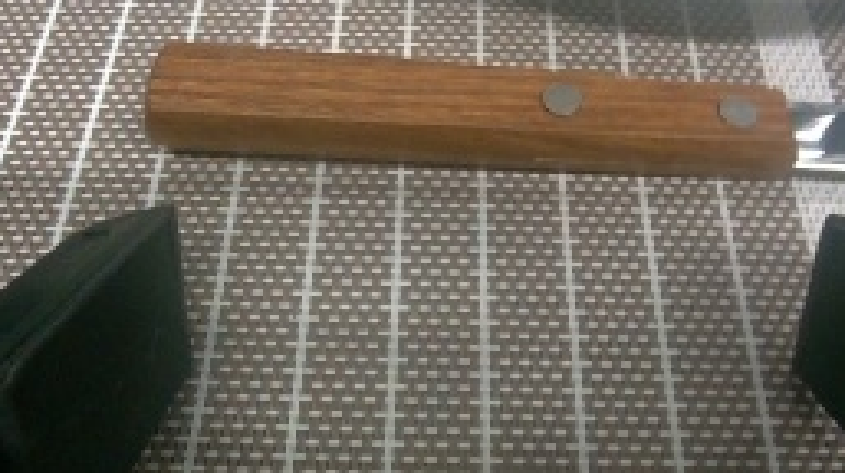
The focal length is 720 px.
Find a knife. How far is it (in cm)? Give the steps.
Position in the image: (241, 100)
Edges: (632, 173), (638, 81)
Span in pixels = sqrt((638 - 632)^2 + (173 - 81)^2) = 92 px
Real span ≈ 1.4 cm
Distance from the camera = focal length * real span / span in pixels = 720 * 1.4 / 92 = 11.0 cm
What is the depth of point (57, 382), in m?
0.063
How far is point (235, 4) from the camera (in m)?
0.130
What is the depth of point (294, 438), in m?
0.095
